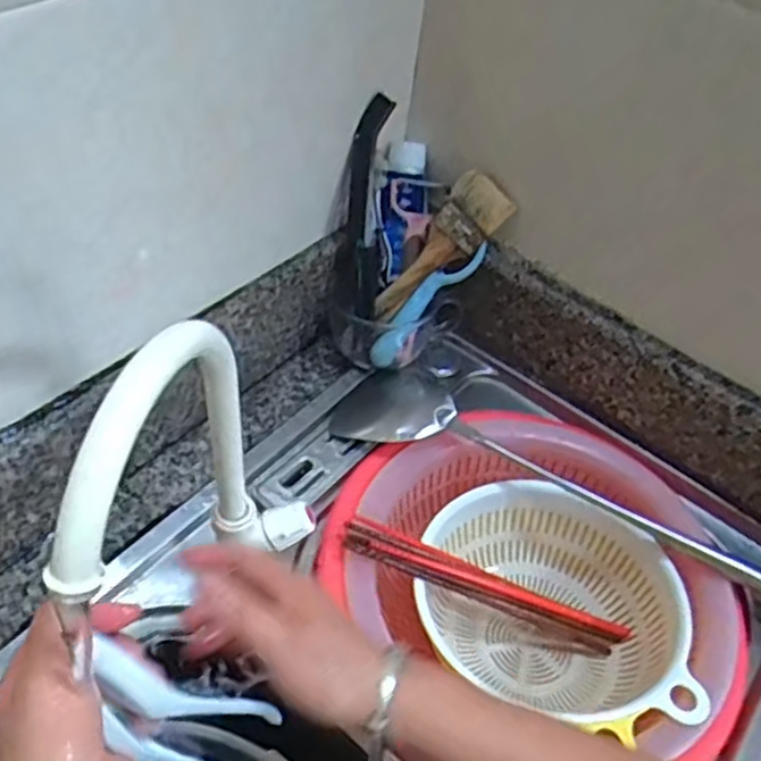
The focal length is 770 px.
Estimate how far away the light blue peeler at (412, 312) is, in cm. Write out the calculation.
Opposite edges: (483, 242), (385, 368)
Physical size ~ 14.8 cm
Apparent size = sqrt((483 - 385)**2 + (368 - 242)**2) = 160 px
Depth = focal length * physical size / apparent size = 770 * 14.8 / 160 = 71.2 cm
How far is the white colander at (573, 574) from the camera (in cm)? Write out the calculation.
Opposite edges: (414, 582), (700, 725)
Physical size ~ 26.0 cm
Apparent size = sqrt((700 - 414)**2 + (725 - 582)**2) = 320 px
Depth = focal length * physical size / apparent size = 770 * 26.0 / 320 = 62.6 cm
